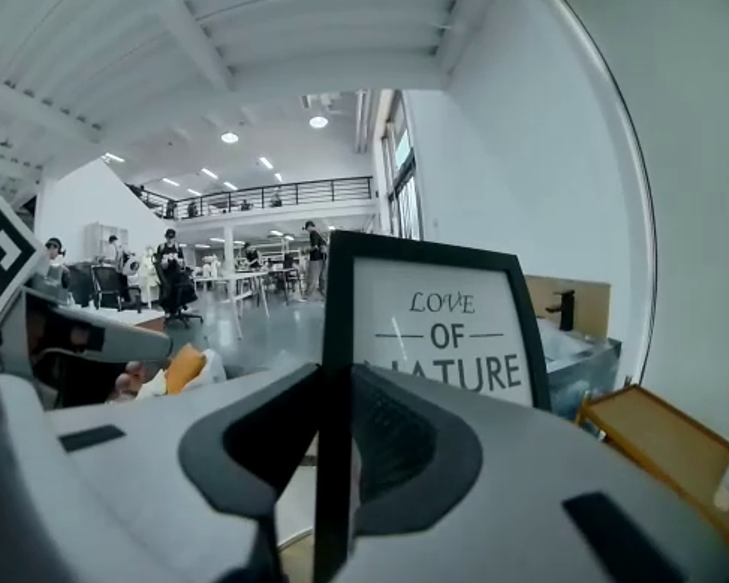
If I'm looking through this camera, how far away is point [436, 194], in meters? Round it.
About 2.29 m.
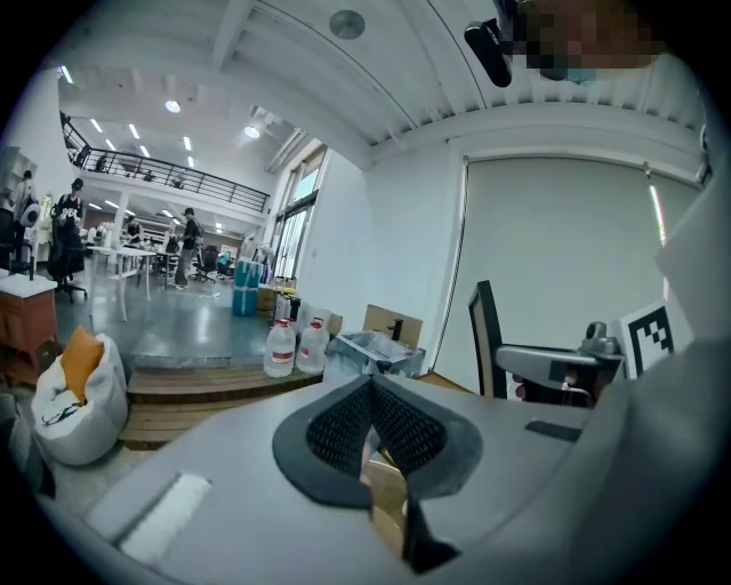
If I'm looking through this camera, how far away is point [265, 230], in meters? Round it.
About 5.07 m.
